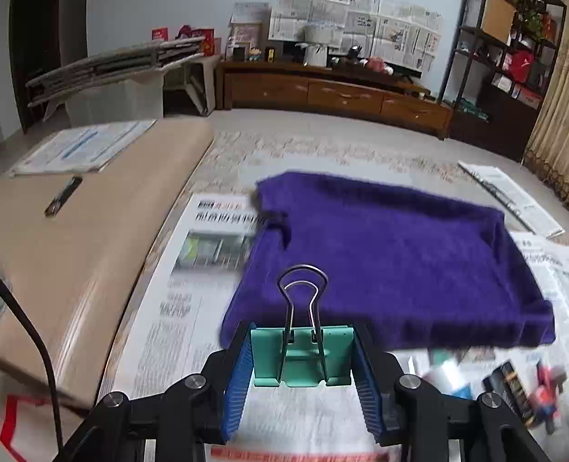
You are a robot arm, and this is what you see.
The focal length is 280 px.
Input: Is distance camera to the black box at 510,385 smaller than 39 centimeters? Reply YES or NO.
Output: YES
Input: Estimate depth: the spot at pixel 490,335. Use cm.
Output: It's roughly 20.4 centimeters from the lens.
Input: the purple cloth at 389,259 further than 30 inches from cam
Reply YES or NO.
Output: NO
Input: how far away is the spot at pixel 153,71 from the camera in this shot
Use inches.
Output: Approximately 37.7 inches.
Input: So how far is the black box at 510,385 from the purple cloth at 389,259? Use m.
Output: Around 0.193 meters, point to point.
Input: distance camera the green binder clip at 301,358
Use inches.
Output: I'd estimate 3.9 inches.
